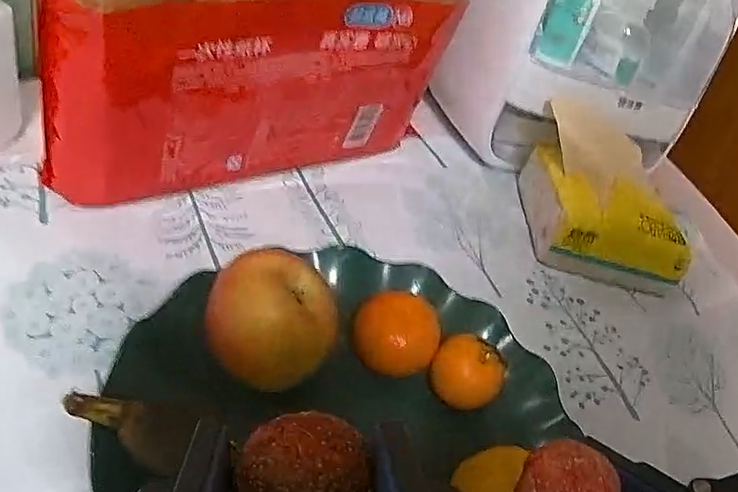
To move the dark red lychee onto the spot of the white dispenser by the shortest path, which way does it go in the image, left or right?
Right.
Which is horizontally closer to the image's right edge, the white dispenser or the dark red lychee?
The white dispenser.
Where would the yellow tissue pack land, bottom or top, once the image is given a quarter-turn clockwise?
Bottom.
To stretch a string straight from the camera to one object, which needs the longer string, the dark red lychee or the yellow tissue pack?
The yellow tissue pack.
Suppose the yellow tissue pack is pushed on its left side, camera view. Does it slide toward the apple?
No.
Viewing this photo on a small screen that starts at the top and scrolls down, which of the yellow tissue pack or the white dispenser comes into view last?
The yellow tissue pack.
